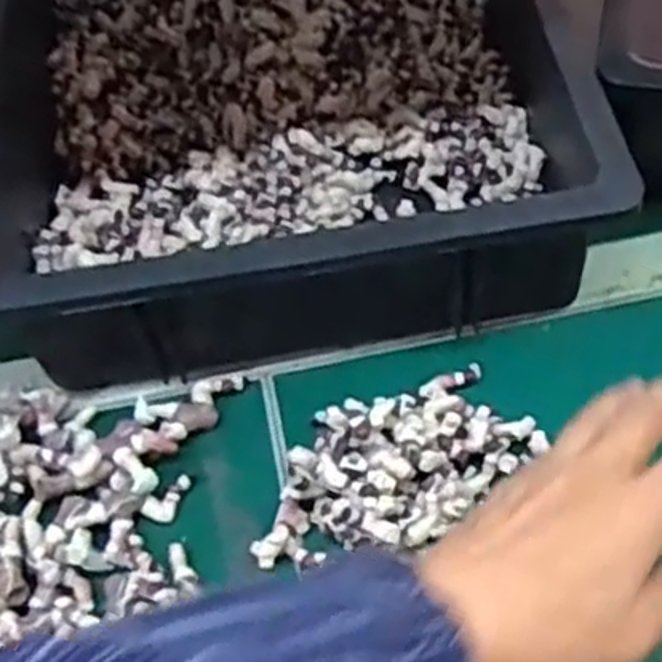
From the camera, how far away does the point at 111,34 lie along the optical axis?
640 mm

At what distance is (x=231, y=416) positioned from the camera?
0.508 meters

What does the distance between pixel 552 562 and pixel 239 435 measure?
0.222 metres

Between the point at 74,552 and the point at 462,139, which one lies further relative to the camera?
the point at 462,139

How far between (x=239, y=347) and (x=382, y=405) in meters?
0.103

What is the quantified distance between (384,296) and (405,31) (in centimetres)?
17.5

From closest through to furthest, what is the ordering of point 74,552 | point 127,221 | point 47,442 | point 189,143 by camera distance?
point 74,552, point 47,442, point 127,221, point 189,143

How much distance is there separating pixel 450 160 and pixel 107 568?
0.953 feet

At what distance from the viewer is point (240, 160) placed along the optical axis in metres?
0.585

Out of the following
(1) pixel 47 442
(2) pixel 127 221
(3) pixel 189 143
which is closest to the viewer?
(1) pixel 47 442

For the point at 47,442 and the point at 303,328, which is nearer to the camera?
the point at 47,442

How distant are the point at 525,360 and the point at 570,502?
0.172 meters

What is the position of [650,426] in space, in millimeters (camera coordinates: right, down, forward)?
(126, 37, 381)

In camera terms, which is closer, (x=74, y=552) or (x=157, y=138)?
(x=74, y=552)

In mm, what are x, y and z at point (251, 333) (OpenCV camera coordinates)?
(-41, 2, 541)

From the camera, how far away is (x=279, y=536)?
0.454 metres

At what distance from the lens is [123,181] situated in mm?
596

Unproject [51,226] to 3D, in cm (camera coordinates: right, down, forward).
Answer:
(-14.6, -5.4, 56.1)

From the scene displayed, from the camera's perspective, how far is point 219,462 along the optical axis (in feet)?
1.623

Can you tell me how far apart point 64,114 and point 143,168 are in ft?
0.184

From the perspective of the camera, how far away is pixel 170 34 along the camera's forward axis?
64.0cm

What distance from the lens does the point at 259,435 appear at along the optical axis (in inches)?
19.69

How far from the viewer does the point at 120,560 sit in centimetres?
45.7
